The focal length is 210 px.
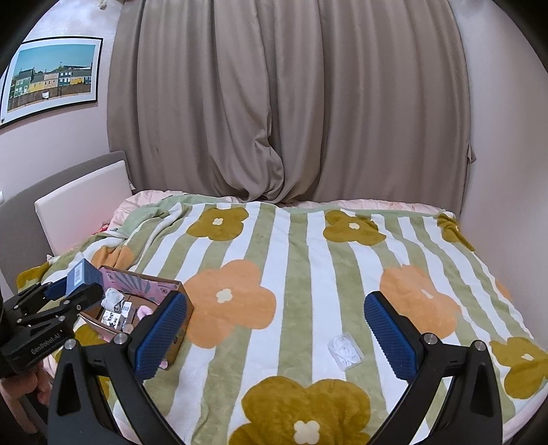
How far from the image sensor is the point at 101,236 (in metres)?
0.608

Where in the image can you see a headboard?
(79, 205)

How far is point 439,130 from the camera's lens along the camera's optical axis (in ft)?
2.546

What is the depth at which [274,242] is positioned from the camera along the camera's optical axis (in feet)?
2.442

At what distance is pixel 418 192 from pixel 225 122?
111.9cm

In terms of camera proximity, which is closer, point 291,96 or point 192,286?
point 192,286

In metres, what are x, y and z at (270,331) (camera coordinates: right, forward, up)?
(-0.008, 0.438, -0.223)

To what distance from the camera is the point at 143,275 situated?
1.474 ft

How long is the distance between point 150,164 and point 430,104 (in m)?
1.708

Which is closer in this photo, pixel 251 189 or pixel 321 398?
pixel 321 398

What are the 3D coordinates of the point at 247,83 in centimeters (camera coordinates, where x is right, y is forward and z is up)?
(-12.6, 79.2, 69.5)

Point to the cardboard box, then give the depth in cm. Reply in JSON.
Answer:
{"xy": [151, 289], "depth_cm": 44.9}

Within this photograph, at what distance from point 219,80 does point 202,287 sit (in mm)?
941

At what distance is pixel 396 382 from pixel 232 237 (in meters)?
0.686

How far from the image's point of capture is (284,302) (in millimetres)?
503

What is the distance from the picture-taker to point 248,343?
0.411 m

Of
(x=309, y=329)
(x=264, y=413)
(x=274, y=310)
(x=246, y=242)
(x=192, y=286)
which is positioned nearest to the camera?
(x=264, y=413)

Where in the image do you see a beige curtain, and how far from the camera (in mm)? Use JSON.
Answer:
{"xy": [287, 102], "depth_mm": 834}

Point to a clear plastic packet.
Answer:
[345, 350]

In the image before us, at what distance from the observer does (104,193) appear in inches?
34.59

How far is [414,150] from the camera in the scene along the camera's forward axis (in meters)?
0.863

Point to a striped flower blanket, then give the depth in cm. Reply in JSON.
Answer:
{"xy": [301, 259], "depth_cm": 64.2}
